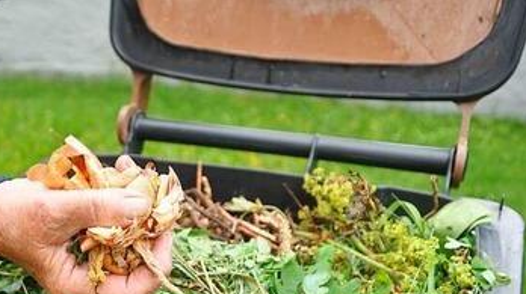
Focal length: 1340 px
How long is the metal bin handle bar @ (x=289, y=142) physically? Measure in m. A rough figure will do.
roughly 0.4 metres
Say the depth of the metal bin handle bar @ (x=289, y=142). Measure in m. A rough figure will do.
roughly 1.6 metres
